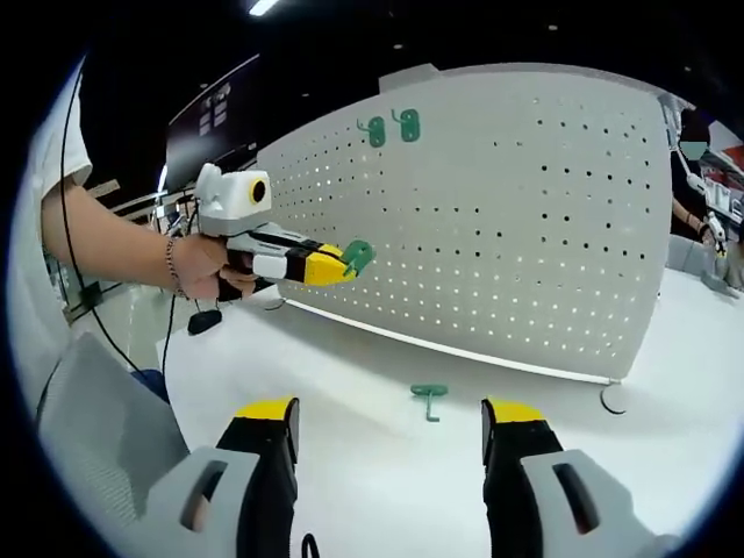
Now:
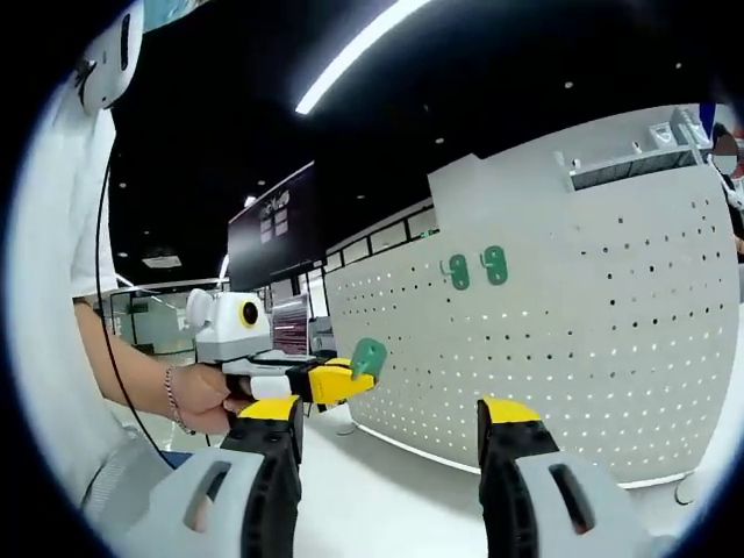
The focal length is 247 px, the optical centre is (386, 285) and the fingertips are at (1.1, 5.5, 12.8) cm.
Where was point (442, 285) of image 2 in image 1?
[360, 145]
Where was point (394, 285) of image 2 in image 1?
[318, 149]
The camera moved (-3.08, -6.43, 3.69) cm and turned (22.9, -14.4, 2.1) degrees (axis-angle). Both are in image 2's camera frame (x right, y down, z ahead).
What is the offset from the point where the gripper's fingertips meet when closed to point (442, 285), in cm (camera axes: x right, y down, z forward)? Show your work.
In image 1: (360, 145)
Lens distortion: too large to triangulate
Depth by eye ≈ 32.5 cm
Right of the camera = (x - centre x) * depth / focal length = (442 - 386) * 32.5 / 247 = 7.4 cm
Down from the camera = (y - centre y) * depth / focal length = (285 - 285) * 32.5 / 247 = 0.0 cm
From the fingertips = (right, down, depth) - fingertips = (7.4, 0.0, 32.5) - (1.1, 5.5, 12.8) = (6.3, -5.5, 19.7) cm
Would the fingertips close on that exact spot? no
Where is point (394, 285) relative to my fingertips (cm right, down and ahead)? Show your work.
In image 1: (318, 149)
Lens distortion: too large to triangulate
Depth by eye ≈ 39.1 cm
Right of the camera = (x - centre x) * depth / focal length = (394 - 386) * 39.1 / 247 = 1.3 cm
Down from the camera = (y - centre y) * depth / focal length = (285 - 285) * 39.1 / 247 = 0.0 cm
From the fingertips = (right, down, depth) - fingertips = (1.3, 0.0, 39.1) - (1.1, 5.5, 12.8) = (0.2, -5.5, 26.3) cm
Would the fingertips close on that exact spot? no
